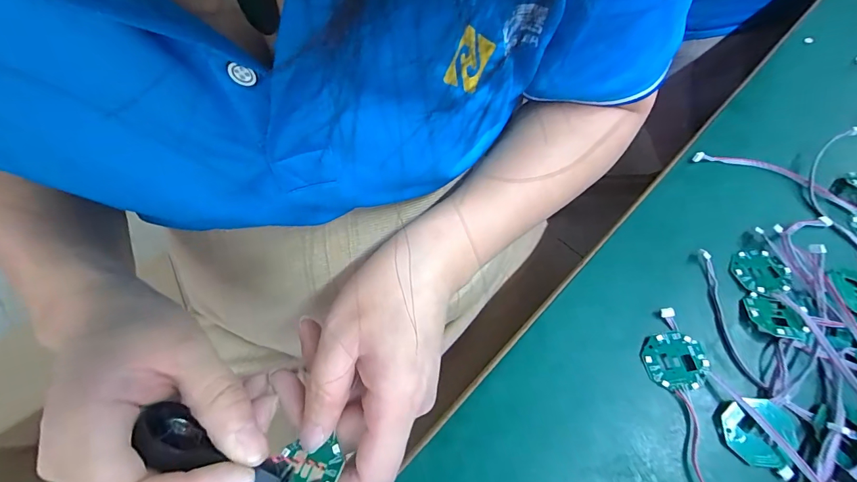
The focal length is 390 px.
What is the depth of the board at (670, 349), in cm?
23.7
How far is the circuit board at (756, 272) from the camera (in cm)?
25.8
